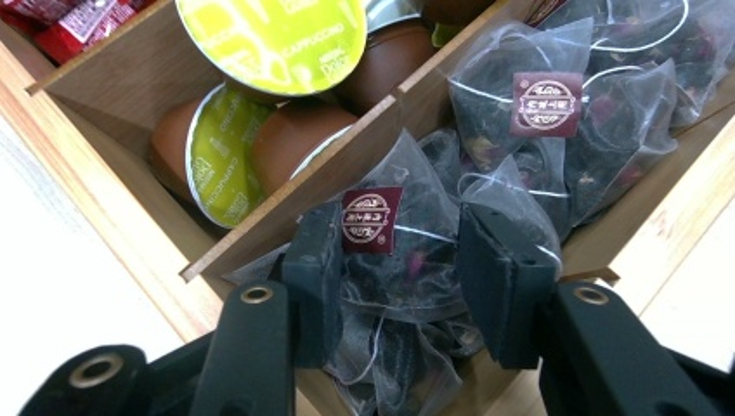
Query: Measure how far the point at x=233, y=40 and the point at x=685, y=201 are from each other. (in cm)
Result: Straight line: 12.2 centimeters.
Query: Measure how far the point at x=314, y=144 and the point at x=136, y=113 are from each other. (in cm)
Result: Straight line: 6.6 centimeters.
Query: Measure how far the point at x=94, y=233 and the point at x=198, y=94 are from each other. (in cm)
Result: Straight line: 8.3 centimeters.
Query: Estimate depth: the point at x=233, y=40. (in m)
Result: 0.098 meters or so.
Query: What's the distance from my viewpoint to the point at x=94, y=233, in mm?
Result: 167 millimeters from the camera.
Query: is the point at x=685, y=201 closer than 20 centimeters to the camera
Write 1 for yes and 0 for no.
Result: 1
